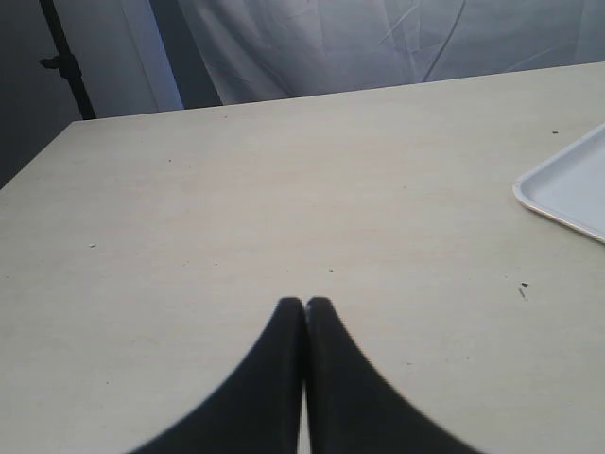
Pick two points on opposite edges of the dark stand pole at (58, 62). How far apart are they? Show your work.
Real size ~ 5.5 cm
Edge pixels: (45, 68), (74, 56)
Size in the image = sqrt((74 - 45)**2 + (68 - 56)**2) = 31 px
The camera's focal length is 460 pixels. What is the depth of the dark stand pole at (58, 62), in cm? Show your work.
Distance = focal length * real size / size in the image = 460 * 5.5 / 31 = 81.6 cm
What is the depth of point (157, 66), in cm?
99.0
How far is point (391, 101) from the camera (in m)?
0.619
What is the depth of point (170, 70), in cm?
98.0
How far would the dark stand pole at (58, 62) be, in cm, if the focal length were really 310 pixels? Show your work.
Distance = focal length * real size / size in the image = 310 * 5.5 / 31 = 55.0 cm
